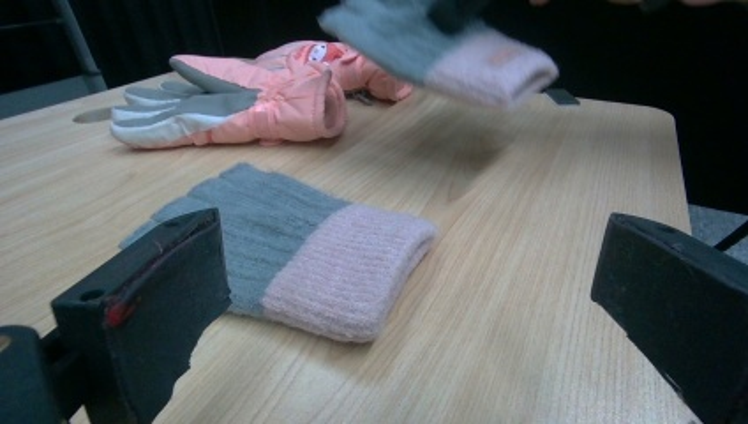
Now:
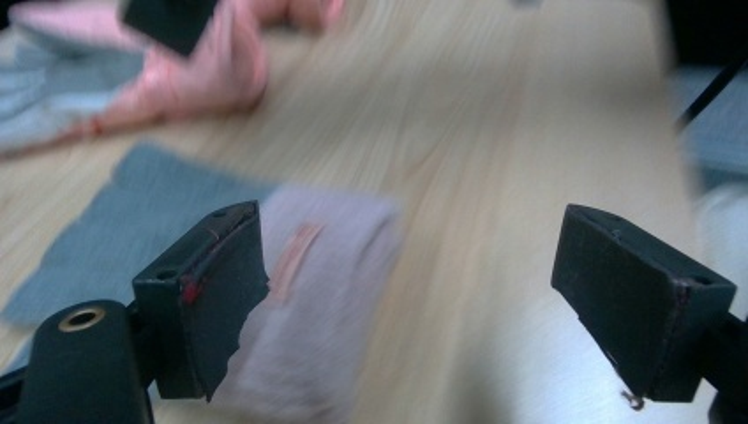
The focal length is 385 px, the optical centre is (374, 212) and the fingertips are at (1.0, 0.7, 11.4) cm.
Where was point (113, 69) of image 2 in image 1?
[233, 103]
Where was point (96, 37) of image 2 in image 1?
[226, 76]
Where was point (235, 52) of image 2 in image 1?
[324, 101]
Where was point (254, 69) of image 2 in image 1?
[336, 115]
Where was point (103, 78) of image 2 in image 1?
[223, 108]
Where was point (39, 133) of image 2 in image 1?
[166, 136]
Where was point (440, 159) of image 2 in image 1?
[476, 195]
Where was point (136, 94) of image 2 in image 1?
[245, 119]
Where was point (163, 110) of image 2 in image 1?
[261, 135]
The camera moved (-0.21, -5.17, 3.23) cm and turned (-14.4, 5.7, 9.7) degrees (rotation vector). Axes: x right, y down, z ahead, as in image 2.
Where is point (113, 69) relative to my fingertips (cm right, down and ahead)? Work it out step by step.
Match in image 1: (233, 103)
Lens distortion: small
Without the rotation = (233, 103) rotated by (14.4, -5.7, -9.7) degrees = (141, 14)
Shift in y = 14 − 69 = -55 px
Pixels from centre = 14 − 212 = -198 px
Depth = (focal length × move down − pixels from centre × move ahead) / shift = (385 × (-5.17) − (-198) × 3.23) / (-55) = (-1990.45 − (-639.54)) / (-55) = -1350.91 / (-55) = 24.6 cm
Right of the camera ≈ -16.9 cm
Down from the camera ≈ -9.2 cm
Offset = (right, down, depth) − fingertips = (-16.9, -9.2, 24.6) − (1.0, 0.7, 11.4) = (-17.9, -9.9, 13.2) cm
Between the fingers? no
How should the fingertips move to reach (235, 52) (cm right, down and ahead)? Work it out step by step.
Match in image 1: (324, 101)
Lens distortion: small
Without the rotation = (324, 101) rotated by (14.4, -5.7, -9.7) degrees = (247, -3)
Shift in y = -3 − 52 = -55 px
Pixels from centre = -3 − 212 = -215 px
Depth = (focal length × move down − pixels from centre × move ahead) / shift = (385 × (-5.17) − (-215) × 3.23) / (-55) = (-1990.45 − (-694.45)) / (-55) = -1296 / (-55) = 23.6 cm
Right of the camera = (x − centre x) × depth / focal length = (235 − 374) × 23.6 / 385 = -8.5 cm
Down from the camera = (y − centre y) × depth / focal length = (52 − 212) × 23.6 / 385 = -9.8 cm
Offset = (right, down, depth) − fingertips = (-8.5, -9.8, 23.6) − (1.0, 0.7, 11.4) = (-9.5, -10.5, 12.2) cm
Between the fingers? no
